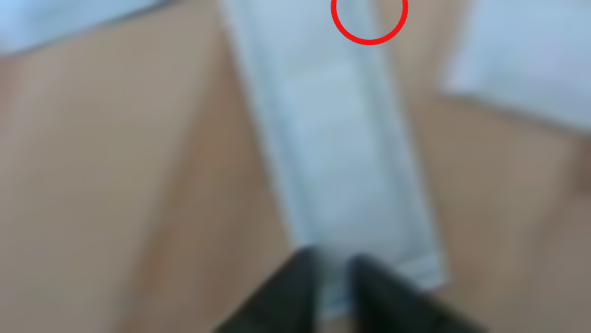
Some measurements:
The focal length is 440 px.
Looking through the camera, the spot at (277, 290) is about 0.083 metres away.
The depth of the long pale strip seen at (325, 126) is 0.091 metres.
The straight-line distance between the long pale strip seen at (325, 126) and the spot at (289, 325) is 0.041 metres.
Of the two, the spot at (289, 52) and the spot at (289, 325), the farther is the spot at (289, 52).
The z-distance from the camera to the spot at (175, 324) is 0.094 metres.
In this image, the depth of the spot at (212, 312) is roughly 0.093 metres.
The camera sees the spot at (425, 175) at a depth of 0.090 metres.
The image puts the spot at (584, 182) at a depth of 0.088 metres.
